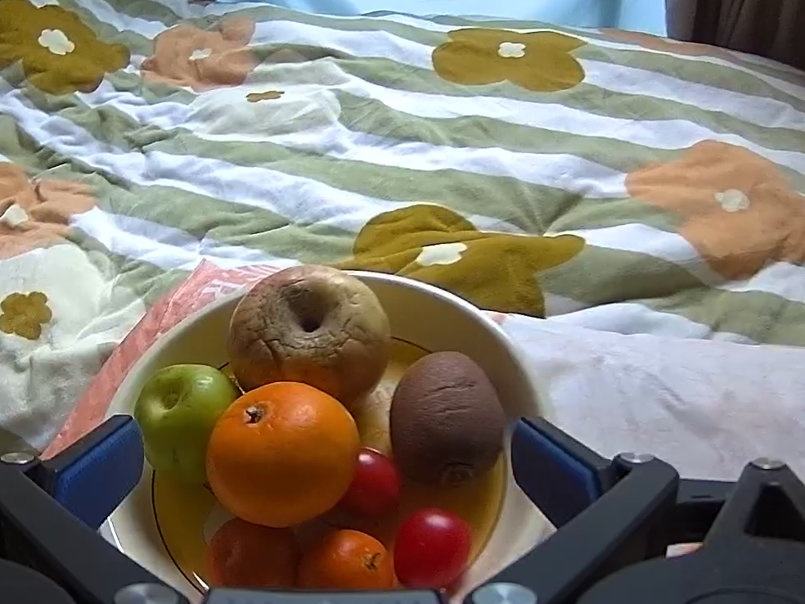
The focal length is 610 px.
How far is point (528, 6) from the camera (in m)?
1.322
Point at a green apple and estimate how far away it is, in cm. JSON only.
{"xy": [181, 409], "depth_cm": 24.4}
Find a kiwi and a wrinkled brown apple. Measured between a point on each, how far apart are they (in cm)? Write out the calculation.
Kiwi: pixel (445, 416), depth ≈ 24.0 cm
Wrinkled brown apple: pixel (308, 333), depth ≈ 26.0 cm
Gap across the image ≈ 6.5 cm
Depth gap = 26.0 − 24.0 = 2.0 cm
Total distance = √(gap across the image² + depth gap²) = √(6.5² + 2.0²) = 6.8 cm
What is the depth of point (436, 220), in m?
0.700
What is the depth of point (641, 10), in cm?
125.5
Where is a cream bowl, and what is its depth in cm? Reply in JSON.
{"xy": [510, 348], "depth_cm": 26.9}
